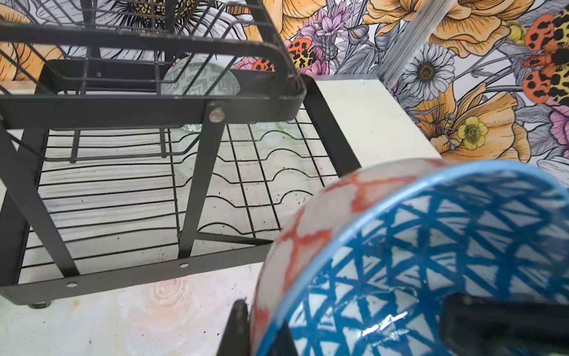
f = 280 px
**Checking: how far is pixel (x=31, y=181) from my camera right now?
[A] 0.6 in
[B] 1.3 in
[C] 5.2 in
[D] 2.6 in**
[C]

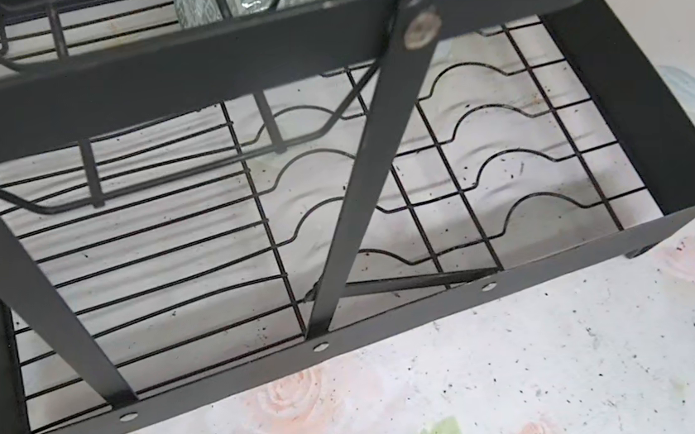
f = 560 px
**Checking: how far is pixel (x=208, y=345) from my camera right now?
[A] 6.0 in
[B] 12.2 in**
[B]

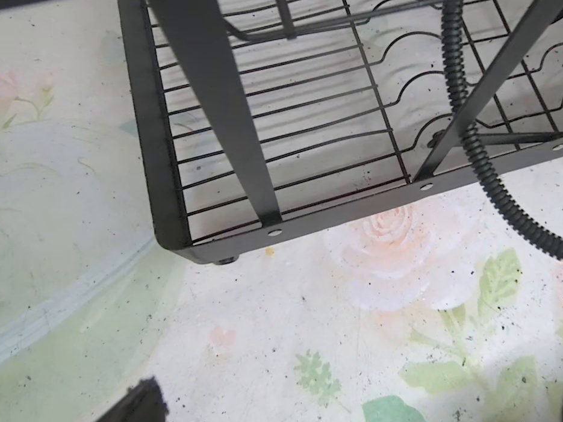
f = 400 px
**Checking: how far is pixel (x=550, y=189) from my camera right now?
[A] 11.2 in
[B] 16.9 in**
[A]

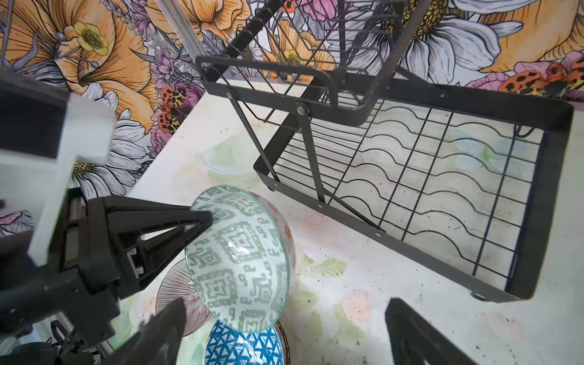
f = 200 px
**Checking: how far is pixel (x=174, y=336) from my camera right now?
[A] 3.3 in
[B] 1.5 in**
[A]

